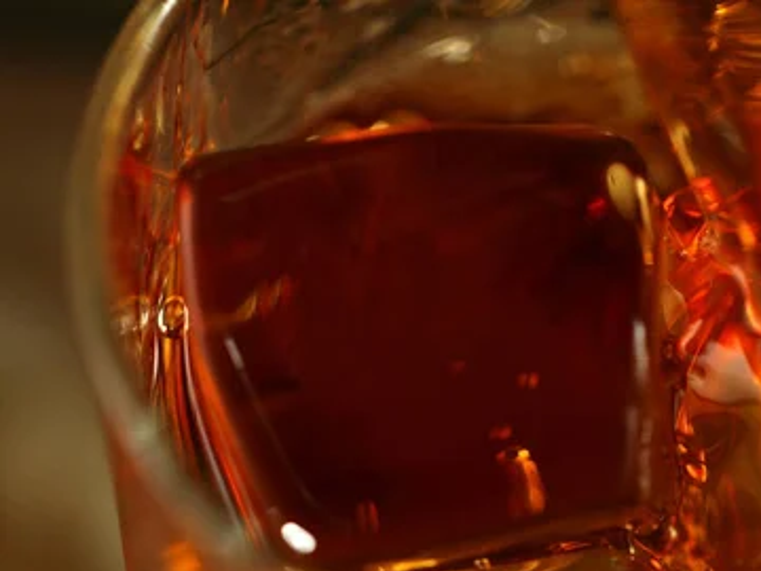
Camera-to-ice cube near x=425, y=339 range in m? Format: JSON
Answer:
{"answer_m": 0.171}
